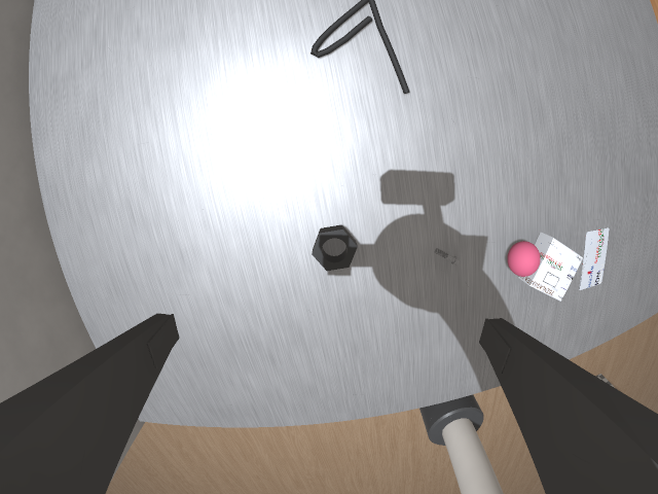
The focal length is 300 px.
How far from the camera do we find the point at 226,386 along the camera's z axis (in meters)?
0.366

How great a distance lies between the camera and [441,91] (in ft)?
0.857

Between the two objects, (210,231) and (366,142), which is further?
(210,231)

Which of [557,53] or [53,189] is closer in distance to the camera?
[557,53]

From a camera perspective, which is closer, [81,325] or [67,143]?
[67,143]

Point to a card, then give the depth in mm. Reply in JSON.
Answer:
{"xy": [593, 258], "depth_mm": 310}

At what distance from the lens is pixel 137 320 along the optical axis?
0.339m

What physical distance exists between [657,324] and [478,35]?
2.650 metres

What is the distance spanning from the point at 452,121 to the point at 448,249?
0.134 m

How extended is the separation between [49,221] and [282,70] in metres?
0.378

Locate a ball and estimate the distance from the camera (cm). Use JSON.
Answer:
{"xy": [523, 258], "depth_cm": 27.4}

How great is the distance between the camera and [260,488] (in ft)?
5.232

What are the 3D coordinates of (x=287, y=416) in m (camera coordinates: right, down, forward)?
(-0.059, 0.239, 0.381)

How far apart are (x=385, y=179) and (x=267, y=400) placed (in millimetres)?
320

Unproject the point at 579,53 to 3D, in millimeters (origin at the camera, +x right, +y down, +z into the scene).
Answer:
(317, -245, 233)

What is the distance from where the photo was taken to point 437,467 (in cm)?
151.7

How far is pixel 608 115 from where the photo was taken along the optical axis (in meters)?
0.254

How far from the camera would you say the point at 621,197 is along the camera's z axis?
28.5 centimetres

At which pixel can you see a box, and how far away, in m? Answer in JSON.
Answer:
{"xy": [553, 268], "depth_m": 0.285}

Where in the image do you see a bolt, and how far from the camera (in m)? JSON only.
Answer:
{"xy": [447, 256], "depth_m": 0.303}

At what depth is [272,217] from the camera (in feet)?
0.984

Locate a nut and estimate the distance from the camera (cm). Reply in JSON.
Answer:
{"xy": [337, 259], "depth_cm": 29.8}
